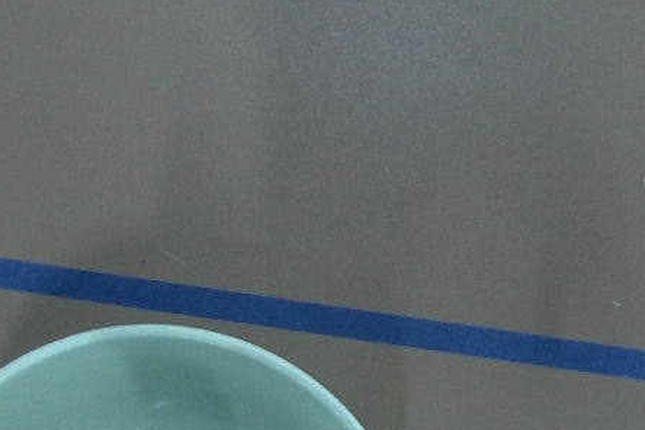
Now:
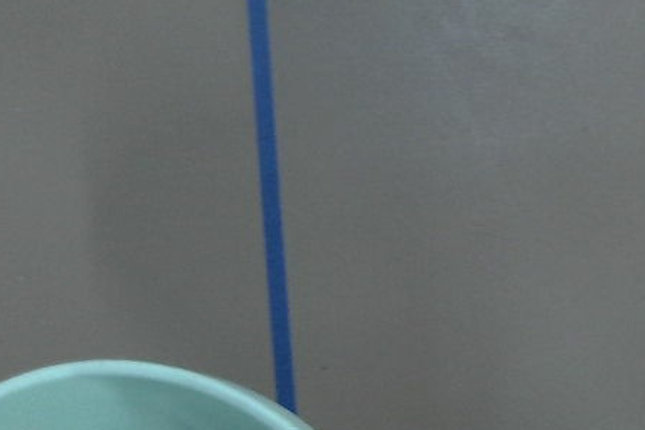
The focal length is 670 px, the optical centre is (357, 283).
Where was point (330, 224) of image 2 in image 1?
out of view
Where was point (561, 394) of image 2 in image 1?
[45, 157]
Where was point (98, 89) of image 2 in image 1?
out of view
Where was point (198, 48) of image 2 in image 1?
out of view
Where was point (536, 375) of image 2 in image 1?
[16, 124]
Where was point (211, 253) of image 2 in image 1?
out of view
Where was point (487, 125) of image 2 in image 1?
out of view
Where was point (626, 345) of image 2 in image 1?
[147, 104]
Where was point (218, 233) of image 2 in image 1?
out of view
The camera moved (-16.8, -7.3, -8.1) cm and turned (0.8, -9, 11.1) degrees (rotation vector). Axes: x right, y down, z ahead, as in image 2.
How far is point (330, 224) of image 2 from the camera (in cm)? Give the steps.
In image 1: out of view, so can't triangulate
Depth: about 32.9 cm
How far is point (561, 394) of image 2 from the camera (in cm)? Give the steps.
In image 1: (45, 157)
Lens distortion: small
Without the rotation = (45, 157) rotated by (-0.8, 9, -11.1) degrees = (149, 223)
Parallax in x = 149 - 561 = -412 px
Pixels from centre = 149 - 357 = -208 px
Depth = (focal length * move right - pixels from centre * move ahead) / parallax = (670 * (-16.8) - (-208) * (-8.1)) / (-412) = (-11256 - 1684.8) / (-412) = -12940.8 / (-412) = 31.4 cm
